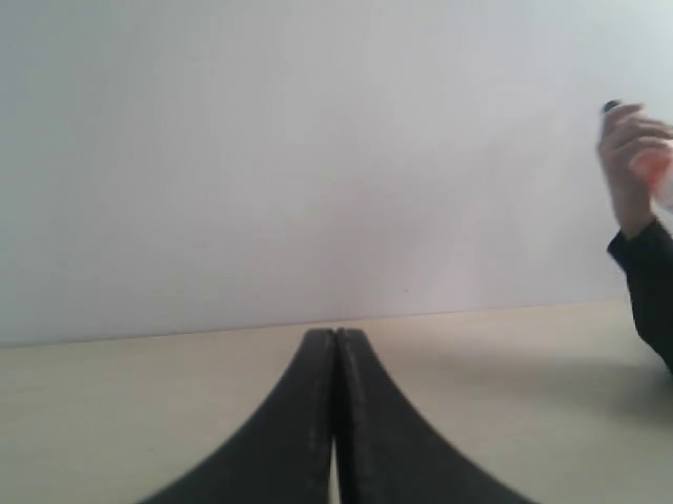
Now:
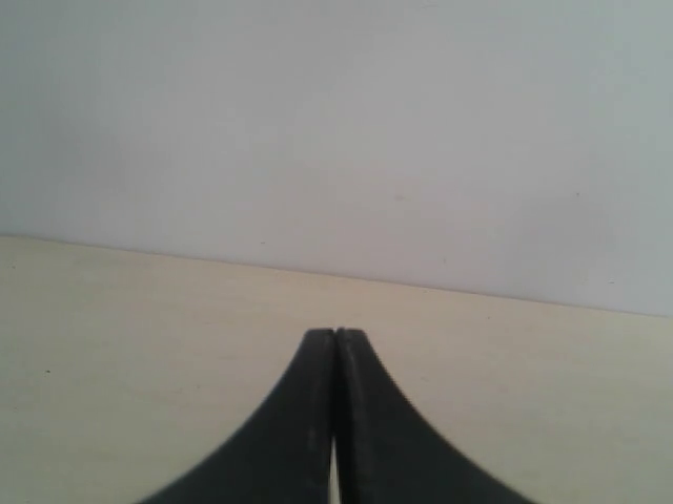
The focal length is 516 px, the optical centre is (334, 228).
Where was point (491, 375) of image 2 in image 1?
hidden
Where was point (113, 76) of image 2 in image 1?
out of view
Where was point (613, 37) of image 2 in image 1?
[368, 81]
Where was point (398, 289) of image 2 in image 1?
[215, 337]
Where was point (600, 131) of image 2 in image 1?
[373, 162]
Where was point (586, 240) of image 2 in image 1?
[379, 258]
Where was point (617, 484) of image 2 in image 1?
hidden
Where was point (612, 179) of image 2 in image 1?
[390, 202]
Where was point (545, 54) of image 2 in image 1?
[314, 99]
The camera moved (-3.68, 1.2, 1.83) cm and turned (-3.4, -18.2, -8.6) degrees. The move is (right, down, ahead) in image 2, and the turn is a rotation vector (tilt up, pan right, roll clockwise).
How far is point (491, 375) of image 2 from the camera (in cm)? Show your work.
Same point in image 1: hidden, so can't triangulate
Depth by eye ~ 54.4 cm
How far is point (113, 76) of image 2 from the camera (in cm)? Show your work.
Same point in image 1: out of view, so can't triangulate
Depth by eye ~ 59.5 cm
